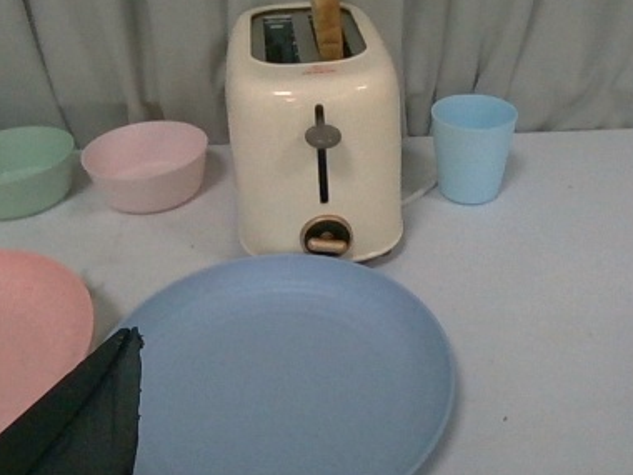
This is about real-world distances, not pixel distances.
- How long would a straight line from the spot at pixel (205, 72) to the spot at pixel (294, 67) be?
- around 20.5cm
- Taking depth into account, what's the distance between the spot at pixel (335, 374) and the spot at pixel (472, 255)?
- around 17.5cm
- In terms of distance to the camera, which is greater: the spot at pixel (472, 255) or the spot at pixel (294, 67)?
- the spot at pixel (472, 255)
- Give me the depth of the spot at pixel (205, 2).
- around 60.3cm
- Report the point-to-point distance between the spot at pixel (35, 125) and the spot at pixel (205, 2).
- around 22.4cm
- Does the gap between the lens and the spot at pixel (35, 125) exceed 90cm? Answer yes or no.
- no
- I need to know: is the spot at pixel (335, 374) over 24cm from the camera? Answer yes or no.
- yes
